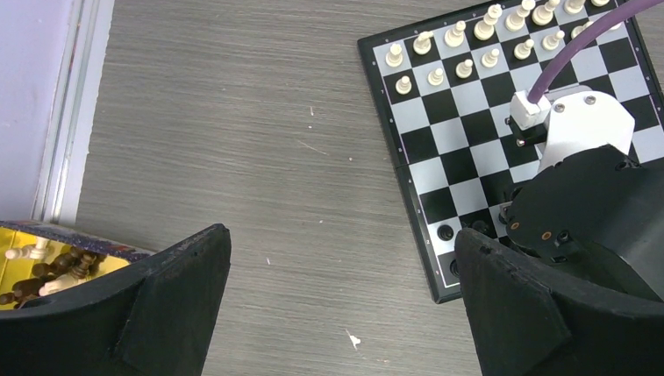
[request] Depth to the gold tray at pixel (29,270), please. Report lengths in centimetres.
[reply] about 40.9 centimetres
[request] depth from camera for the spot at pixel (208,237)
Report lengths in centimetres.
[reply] about 12.9 centimetres
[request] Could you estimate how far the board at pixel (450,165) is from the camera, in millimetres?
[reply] about 378 millimetres
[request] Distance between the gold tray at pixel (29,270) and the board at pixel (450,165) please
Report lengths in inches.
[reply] about 17.8 inches
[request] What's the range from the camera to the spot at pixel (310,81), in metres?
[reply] about 0.414 metres
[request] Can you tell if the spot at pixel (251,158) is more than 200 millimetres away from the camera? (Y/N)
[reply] Y
